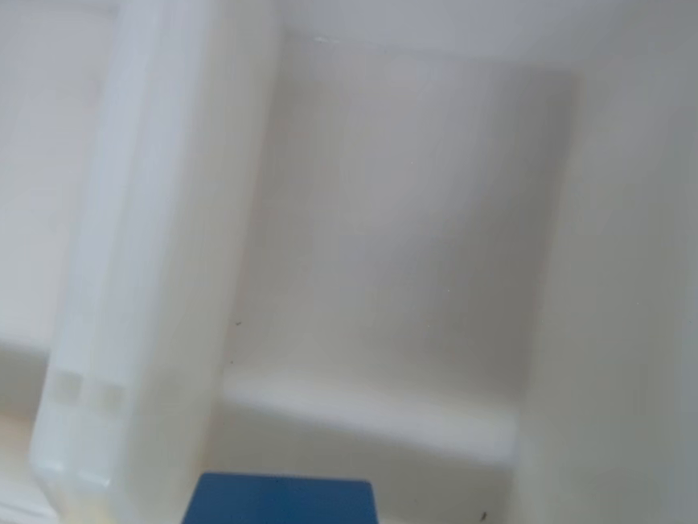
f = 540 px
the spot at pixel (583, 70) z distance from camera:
7 inches
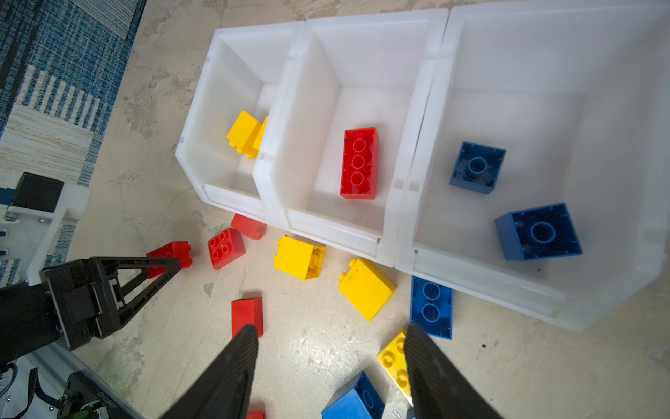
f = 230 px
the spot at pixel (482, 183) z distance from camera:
8 inches
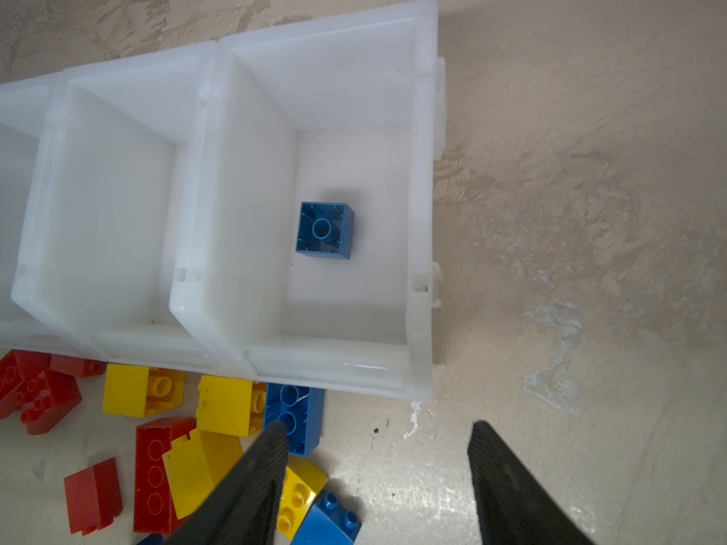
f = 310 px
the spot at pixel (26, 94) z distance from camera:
9 inches
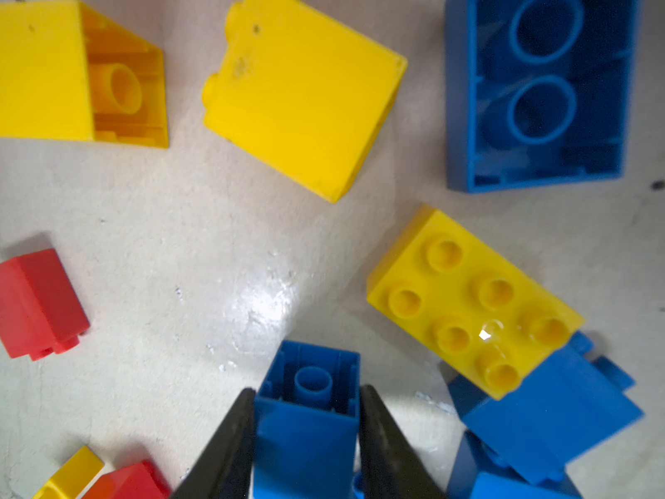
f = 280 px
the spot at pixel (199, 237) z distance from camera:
4 inches
